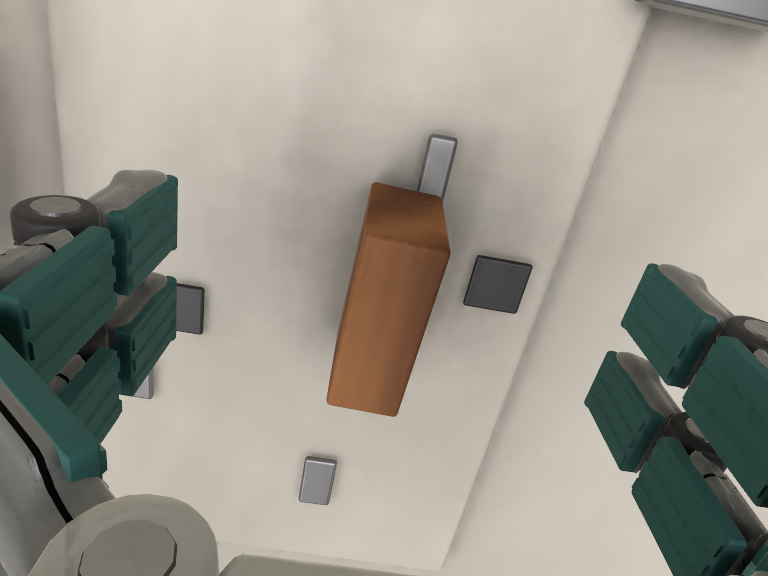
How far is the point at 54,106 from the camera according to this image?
22.8 cm

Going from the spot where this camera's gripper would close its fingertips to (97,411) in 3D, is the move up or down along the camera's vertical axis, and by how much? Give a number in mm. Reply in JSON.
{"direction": "down", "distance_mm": 22}

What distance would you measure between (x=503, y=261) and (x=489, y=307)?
24 mm

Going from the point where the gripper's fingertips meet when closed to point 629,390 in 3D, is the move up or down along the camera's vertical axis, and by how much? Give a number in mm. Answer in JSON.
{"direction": "down", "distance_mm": 23}

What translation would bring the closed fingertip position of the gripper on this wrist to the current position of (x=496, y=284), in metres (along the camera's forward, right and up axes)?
(0.099, 0.046, 0.005)

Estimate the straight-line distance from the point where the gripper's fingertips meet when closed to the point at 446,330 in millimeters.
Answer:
119

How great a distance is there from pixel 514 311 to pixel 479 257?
1.30 inches

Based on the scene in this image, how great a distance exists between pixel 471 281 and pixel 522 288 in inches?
0.93

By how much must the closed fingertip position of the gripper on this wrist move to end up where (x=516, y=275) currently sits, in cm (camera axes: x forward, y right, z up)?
(9.7, 5.4, 0.9)

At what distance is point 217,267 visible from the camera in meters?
0.249

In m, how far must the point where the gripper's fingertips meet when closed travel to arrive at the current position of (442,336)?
0.120

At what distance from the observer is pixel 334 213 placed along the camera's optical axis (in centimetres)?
23.6

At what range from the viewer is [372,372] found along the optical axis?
212mm

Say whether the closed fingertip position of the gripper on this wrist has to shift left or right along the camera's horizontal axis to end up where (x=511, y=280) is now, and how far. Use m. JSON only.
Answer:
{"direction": "right", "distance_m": 0.053}

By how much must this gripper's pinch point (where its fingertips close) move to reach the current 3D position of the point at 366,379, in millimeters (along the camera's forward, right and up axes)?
(66, -12, -33)

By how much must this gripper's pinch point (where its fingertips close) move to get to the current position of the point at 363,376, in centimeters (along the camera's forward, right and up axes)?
(6.5, -1.3, -3.1)

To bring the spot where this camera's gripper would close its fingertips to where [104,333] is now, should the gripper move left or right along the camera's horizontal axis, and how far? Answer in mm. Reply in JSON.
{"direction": "left", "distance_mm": 66}

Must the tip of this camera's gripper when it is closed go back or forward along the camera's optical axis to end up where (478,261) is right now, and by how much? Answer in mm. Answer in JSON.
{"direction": "forward", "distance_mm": 94}

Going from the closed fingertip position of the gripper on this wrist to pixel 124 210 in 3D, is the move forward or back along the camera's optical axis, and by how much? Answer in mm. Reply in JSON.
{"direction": "back", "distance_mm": 38}

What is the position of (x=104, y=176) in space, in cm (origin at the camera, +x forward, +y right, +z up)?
(23.0, -11.7, 4.7)
